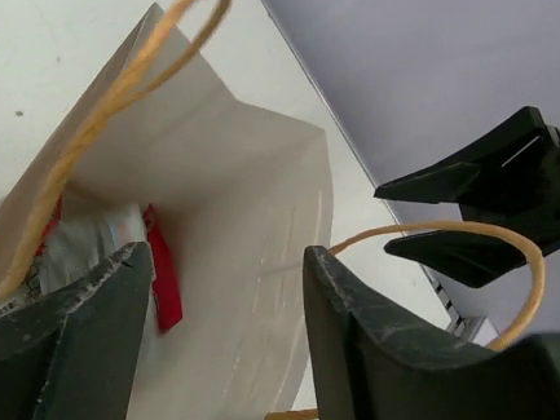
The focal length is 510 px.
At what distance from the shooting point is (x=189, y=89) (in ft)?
0.796

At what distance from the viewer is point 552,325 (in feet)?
2.429

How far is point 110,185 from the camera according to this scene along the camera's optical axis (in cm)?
35.2

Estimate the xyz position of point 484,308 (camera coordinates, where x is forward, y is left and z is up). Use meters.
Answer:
(0.788, -0.306, -0.147)

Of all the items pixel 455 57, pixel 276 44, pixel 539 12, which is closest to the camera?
pixel 539 12

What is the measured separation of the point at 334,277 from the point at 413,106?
0.631 metres

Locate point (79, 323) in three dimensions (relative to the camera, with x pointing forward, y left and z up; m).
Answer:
(0.088, 0.036, -0.020)

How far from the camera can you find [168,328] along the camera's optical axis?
0.312 m

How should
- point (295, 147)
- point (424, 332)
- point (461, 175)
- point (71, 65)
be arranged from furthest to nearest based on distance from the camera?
point (71, 65) > point (461, 175) > point (295, 147) > point (424, 332)

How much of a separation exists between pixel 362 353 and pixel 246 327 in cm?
17.9

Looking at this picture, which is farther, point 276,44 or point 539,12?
point 276,44

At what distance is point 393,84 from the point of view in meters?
0.702

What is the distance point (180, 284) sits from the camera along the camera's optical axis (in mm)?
327

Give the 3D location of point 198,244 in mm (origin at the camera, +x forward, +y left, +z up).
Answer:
(325, 53, -22)

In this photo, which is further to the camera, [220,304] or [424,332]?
[220,304]

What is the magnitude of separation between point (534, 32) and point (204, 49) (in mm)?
378

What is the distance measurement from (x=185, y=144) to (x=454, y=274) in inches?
8.73

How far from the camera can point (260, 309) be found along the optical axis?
0.250 m

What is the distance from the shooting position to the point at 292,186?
273mm

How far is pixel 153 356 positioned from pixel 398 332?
0.829ft

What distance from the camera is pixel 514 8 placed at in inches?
23.17

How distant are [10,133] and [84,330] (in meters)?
0.395

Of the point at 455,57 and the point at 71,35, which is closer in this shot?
the point at 71,35
